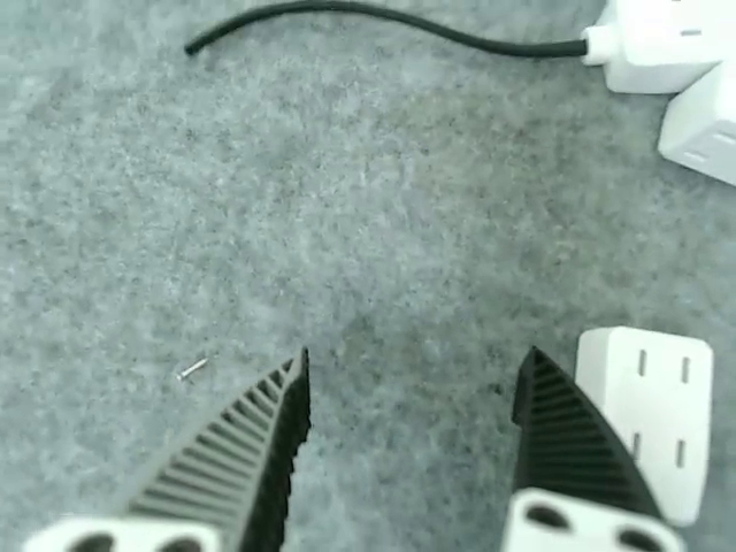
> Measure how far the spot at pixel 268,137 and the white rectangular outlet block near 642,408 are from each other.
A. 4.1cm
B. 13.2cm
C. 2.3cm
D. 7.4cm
B.
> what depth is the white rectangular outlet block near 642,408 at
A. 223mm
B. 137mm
B.
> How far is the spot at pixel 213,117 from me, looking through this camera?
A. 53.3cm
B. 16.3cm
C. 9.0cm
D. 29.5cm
B.
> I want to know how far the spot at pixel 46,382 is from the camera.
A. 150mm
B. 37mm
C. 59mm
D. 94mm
A.
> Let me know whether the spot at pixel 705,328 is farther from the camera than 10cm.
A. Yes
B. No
A.
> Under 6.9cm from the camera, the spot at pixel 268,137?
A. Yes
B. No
B.
